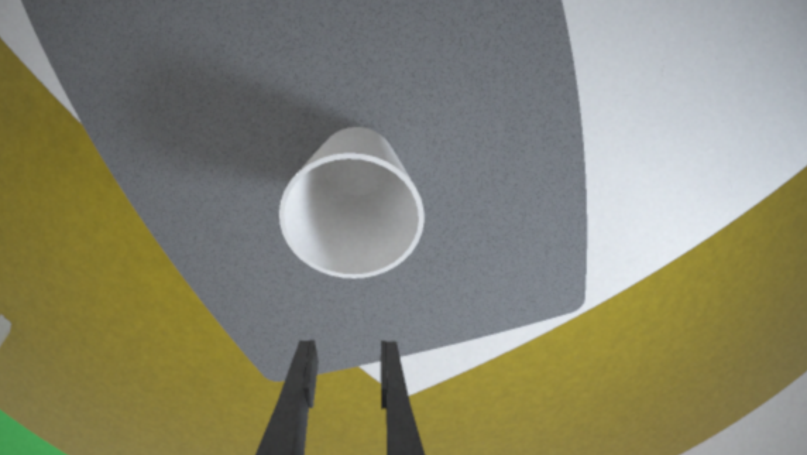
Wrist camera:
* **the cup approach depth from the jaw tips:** 170mm.
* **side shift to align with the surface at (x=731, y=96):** Right 348mm.
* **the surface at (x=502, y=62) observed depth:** 238mm.
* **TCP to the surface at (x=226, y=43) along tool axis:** 193mm.
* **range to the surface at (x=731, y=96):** 223mm.
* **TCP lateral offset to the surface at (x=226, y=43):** Left 97mm.
